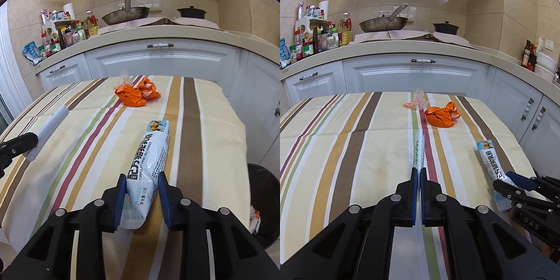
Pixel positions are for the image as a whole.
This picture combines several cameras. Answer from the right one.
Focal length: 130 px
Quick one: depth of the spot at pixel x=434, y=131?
10.8 inches
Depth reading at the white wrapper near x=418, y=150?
5.7 inches
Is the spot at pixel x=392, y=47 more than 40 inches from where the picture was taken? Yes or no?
no
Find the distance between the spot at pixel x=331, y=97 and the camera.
15.4 inches
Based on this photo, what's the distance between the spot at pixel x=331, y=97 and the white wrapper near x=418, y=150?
17.3 inches
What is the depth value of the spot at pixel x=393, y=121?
11.5 inches
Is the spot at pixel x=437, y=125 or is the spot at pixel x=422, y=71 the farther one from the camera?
the spot at pixel x=422, y=71
